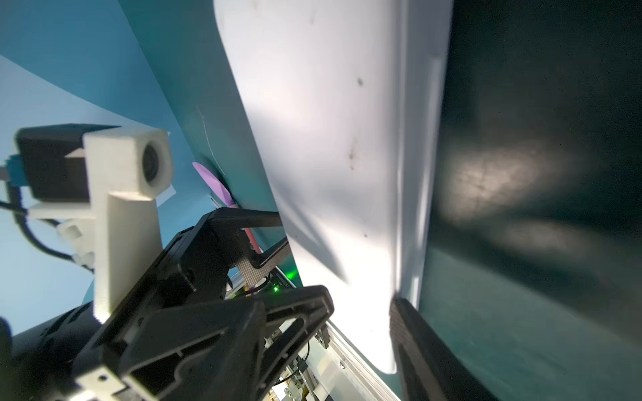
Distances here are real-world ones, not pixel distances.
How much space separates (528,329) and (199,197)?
0.601 meters

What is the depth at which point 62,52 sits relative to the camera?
32.8 cm

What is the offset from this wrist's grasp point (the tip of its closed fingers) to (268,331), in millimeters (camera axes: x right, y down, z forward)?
(-25, 11, 11)

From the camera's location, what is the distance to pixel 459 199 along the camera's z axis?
0.080m

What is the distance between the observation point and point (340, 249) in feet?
0.349

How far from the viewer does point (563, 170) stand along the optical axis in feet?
0.185

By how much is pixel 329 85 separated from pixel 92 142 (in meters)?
0.108

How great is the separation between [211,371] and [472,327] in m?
0.111

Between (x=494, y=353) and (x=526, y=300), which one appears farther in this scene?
(x=494, y=353)

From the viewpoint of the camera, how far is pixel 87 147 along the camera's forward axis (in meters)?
0.099

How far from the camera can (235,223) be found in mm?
175

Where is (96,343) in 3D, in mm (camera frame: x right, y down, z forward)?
(-98, 62, 98)

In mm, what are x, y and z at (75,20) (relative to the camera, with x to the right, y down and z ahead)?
(-352, -230, 322)

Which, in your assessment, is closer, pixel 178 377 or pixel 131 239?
pixel 178 377

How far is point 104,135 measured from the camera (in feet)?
0.325

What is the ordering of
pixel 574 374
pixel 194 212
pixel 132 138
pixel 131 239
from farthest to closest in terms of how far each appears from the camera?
pixel 194 212 → pixel 131 239 → pixel 132 138 → pixel 574 374

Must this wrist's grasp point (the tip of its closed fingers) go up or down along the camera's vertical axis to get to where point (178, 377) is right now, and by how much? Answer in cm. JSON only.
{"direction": "down", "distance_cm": 2.1}

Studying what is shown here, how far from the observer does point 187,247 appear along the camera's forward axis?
15.0 centimetres

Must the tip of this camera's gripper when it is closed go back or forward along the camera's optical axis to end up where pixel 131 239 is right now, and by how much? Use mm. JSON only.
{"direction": "forward", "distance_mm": 28}

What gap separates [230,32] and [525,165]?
0.336ft

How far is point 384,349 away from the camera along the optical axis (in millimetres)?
127

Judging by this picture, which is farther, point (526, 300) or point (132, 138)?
point (132, 138)

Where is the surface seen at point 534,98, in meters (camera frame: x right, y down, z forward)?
(0.052, -0.021, 0.054)

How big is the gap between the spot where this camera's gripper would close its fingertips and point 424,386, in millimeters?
41

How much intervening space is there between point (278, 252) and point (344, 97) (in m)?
0.149

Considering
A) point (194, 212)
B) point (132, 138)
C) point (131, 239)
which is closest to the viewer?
point (132, 138)

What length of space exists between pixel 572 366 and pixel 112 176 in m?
0.194
